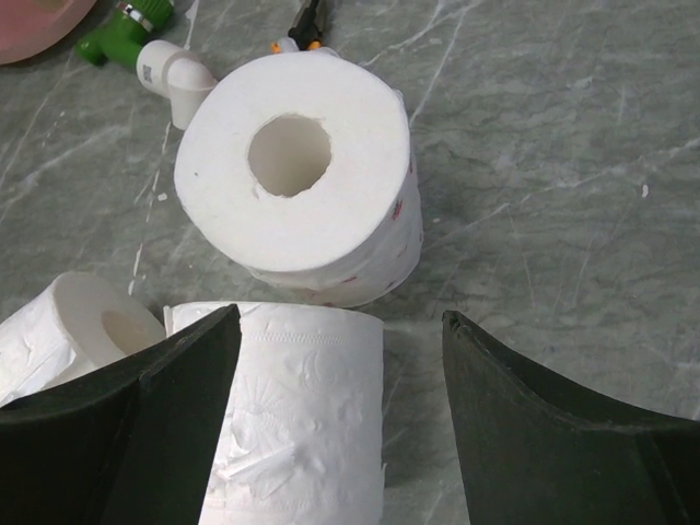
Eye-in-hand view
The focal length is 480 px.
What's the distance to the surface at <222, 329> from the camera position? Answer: Around 13 centimetres.
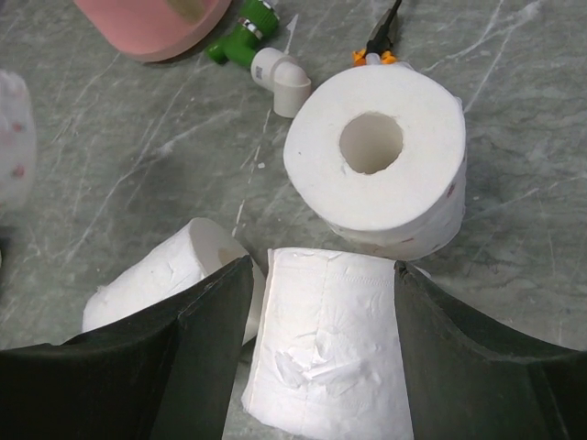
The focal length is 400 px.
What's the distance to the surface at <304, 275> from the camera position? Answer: Around 23 centimetres.
